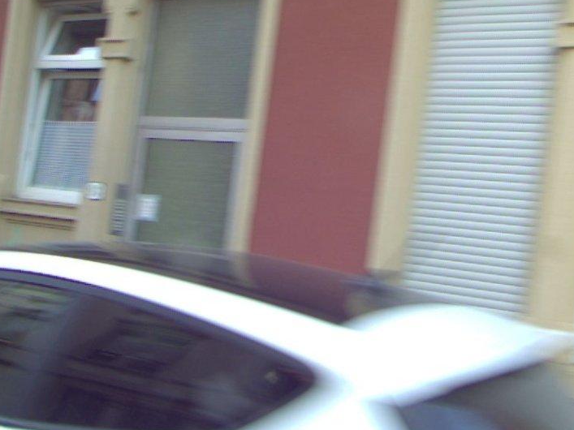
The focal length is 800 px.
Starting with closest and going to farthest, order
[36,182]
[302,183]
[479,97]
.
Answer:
[479,97] → [302,183] → [36,182]

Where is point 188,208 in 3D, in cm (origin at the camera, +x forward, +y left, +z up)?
(804, 99, 5)

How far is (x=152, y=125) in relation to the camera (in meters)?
7.17

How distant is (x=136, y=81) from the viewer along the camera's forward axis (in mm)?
7234

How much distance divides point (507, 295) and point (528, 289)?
0.21 meters

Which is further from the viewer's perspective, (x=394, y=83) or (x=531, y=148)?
(x=394, y=83)

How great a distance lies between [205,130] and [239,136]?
359mm

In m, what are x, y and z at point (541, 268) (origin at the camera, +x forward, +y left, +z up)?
(5.12, -1.63, -0.33)

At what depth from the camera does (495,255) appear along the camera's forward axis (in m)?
5.49

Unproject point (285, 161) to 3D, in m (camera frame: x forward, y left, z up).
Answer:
(6.20, 0.01, 0.39)

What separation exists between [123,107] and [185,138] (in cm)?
67

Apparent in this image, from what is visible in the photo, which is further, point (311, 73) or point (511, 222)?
point (311, 73)

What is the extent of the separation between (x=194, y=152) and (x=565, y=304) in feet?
12.3

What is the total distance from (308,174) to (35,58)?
3.53m

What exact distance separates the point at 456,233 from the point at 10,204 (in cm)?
438

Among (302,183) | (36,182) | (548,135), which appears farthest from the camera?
(36,182)

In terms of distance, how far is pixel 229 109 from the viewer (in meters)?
6.73

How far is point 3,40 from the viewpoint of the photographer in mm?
8031

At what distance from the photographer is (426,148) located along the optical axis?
583cm

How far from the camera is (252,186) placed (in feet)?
20.8

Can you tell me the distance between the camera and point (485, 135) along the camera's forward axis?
562 centimetres

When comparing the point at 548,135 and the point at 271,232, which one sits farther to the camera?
the point at 271,232

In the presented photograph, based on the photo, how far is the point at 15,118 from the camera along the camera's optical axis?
7.92m
